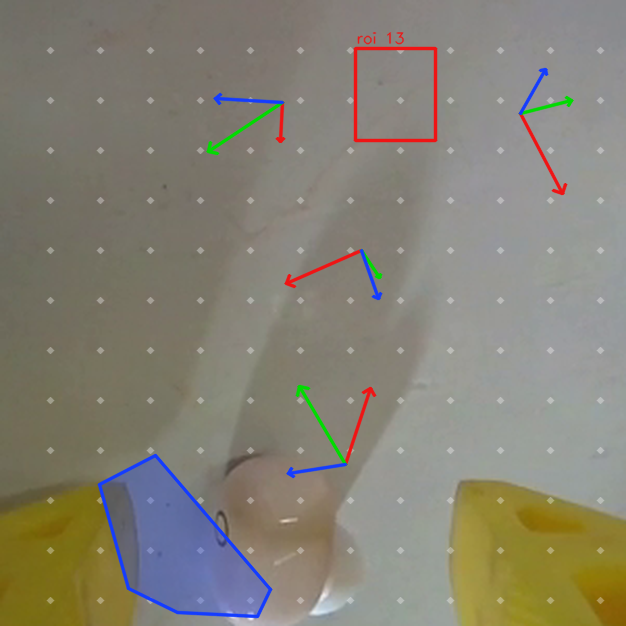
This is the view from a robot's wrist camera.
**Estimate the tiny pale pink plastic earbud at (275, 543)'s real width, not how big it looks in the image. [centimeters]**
approx. 1.7 cm

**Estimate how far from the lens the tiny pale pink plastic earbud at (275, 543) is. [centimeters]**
approx. 9.7 cm

